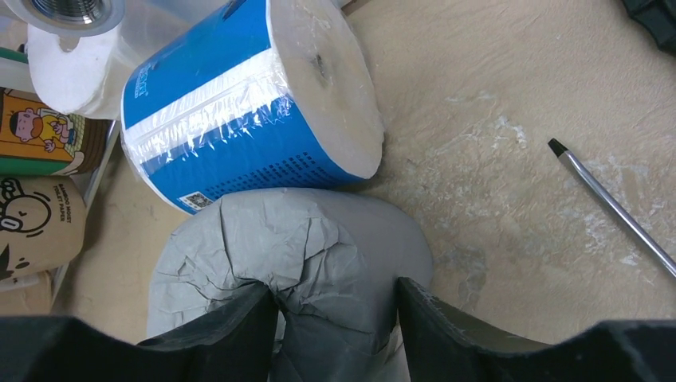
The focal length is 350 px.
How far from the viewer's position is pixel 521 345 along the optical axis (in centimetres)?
6.8

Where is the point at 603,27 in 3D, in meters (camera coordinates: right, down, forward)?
(0.129, -0.084, 0.170)

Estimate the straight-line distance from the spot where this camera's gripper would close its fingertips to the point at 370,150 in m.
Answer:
0.077

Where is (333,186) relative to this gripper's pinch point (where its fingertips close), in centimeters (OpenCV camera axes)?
(-0.3, -4.0, 2.3)

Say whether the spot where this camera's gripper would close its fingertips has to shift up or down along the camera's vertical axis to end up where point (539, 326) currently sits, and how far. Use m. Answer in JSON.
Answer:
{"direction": "down", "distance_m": 0.034}

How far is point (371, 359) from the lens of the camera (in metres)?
0.120

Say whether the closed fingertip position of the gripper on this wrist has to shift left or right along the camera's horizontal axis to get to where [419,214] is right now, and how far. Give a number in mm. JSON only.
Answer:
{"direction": "right", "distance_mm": 49}

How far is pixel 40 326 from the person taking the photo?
34 mm

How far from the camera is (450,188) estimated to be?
0.206 metres

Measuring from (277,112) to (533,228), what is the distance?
146 mm

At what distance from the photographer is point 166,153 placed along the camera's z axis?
164 mm

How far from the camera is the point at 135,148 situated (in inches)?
6.76

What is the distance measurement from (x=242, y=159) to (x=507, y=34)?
0.159 meters

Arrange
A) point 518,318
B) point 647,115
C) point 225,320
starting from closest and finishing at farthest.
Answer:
point 225,320 < point 647,115 < point 518,318

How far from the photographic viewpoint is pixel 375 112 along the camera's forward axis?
8.06 inches

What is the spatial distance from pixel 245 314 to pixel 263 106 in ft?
0.266

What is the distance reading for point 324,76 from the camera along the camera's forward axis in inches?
6.27

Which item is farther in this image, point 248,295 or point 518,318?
point 518,318

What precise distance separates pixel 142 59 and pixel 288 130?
0.419 ft

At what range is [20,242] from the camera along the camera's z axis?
305 mm

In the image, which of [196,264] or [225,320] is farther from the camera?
[196,264]

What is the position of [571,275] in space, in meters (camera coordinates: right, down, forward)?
(0.117, 0.041, 0.177)

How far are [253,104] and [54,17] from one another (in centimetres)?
8.5

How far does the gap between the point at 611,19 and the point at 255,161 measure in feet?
0.611

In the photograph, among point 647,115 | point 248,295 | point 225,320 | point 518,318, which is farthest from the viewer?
point 518,318

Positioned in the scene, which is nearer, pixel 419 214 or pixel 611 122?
pixel 611 122

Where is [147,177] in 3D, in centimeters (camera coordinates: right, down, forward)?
(-10.0, -0.9, 17.6)
